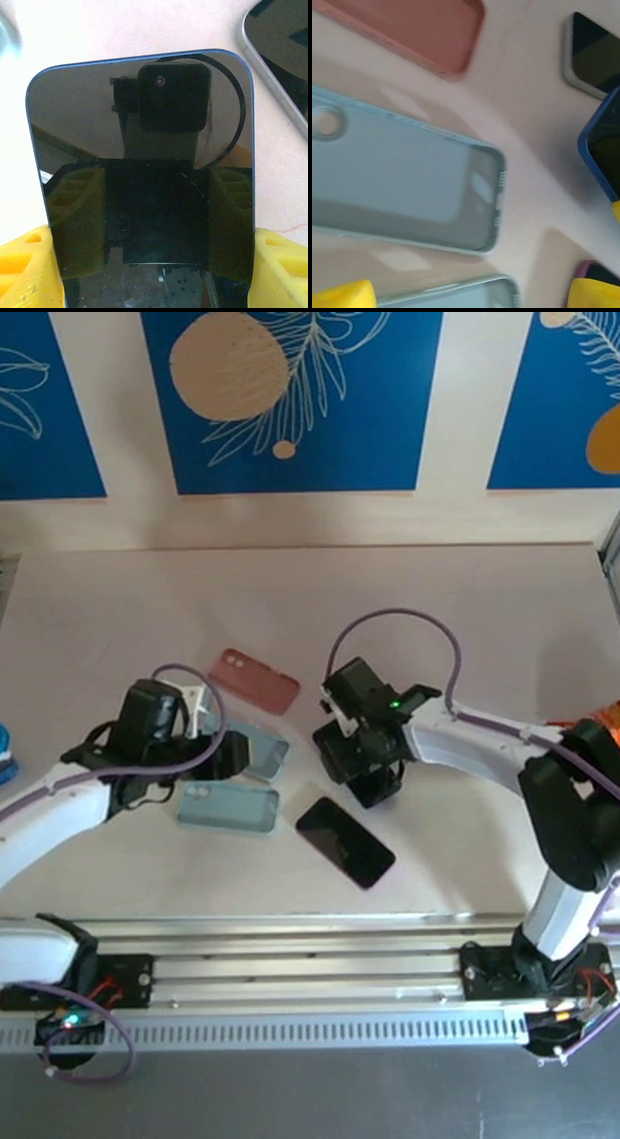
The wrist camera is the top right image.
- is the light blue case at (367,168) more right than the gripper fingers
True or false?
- False
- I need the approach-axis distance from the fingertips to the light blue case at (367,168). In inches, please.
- About 3.6 inches
